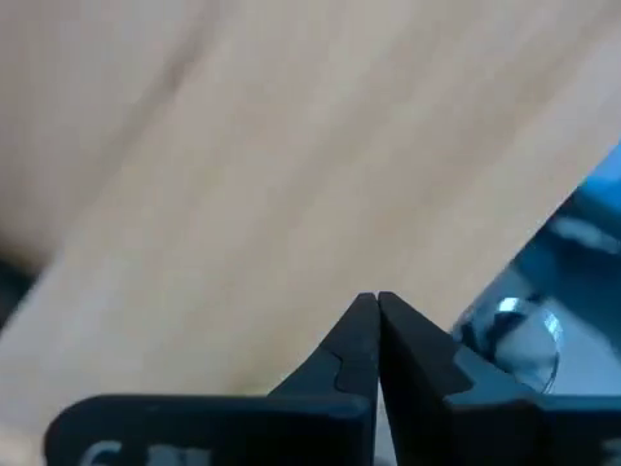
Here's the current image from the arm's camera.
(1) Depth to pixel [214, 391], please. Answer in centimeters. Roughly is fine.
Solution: 24
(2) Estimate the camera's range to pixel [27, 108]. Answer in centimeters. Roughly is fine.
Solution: 32
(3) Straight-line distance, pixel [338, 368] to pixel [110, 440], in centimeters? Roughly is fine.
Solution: 4
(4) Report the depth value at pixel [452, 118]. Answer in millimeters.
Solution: 212
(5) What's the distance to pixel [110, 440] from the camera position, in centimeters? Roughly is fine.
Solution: 4
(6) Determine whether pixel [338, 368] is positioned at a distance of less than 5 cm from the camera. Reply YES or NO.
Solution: NO
